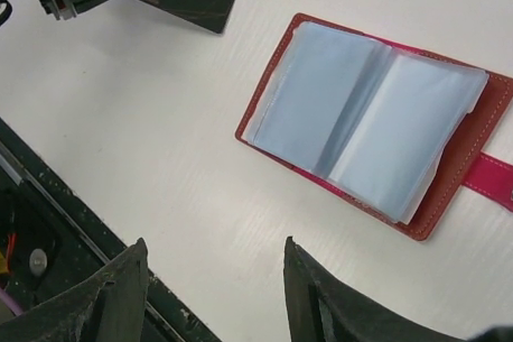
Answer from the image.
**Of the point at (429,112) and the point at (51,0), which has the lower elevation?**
the point at (429,112)

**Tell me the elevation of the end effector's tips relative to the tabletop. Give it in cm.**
16.2 cm

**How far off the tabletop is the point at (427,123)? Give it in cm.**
1.7 cm

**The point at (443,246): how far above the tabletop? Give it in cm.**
0.0 cm

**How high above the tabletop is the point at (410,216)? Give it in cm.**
1.6 cm

